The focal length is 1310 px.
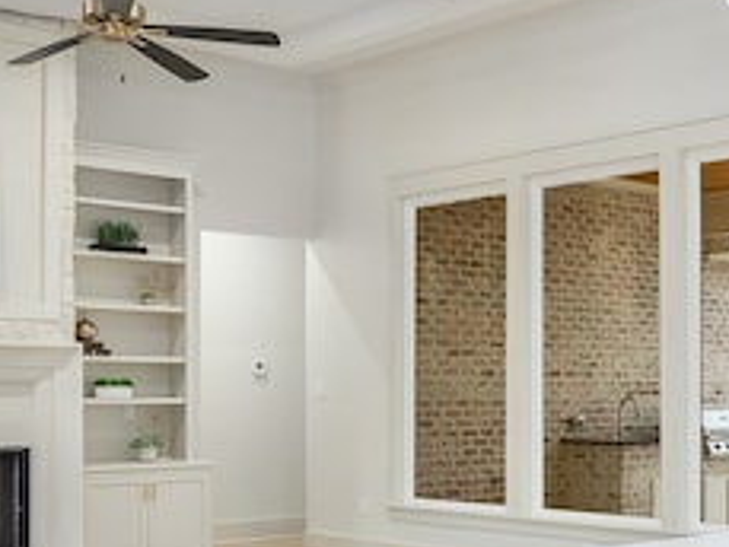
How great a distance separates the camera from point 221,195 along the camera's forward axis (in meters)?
9.18

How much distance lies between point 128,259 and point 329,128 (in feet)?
6.20

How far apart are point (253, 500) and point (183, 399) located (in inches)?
63.8

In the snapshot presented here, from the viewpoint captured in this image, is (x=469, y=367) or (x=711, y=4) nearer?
(x=711, y=4)

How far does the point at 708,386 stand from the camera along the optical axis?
307 inches

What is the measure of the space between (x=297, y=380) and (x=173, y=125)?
2.17 metres

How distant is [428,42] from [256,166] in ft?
5.04

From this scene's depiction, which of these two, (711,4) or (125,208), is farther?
(125,208)

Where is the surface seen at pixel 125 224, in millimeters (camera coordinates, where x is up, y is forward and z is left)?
(288, 8721, 1480)

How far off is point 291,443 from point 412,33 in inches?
133

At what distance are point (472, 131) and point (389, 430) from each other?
203 cm

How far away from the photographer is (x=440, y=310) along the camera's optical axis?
28.9 ft

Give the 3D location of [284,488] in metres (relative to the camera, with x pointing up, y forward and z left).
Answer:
(-1.64, 10.05, 0.60)

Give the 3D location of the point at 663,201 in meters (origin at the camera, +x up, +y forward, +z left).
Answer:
(0.39, 7.06, -1.62)

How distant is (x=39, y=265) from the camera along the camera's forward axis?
7841mm

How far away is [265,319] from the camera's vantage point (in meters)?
10.1

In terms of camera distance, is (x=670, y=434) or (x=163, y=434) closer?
(x=670, y=434)

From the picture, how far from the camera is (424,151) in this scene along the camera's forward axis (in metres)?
8.69

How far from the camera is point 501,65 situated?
8193 millimetres

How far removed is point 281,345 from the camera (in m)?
10.1

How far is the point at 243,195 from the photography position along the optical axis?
30.5 feet
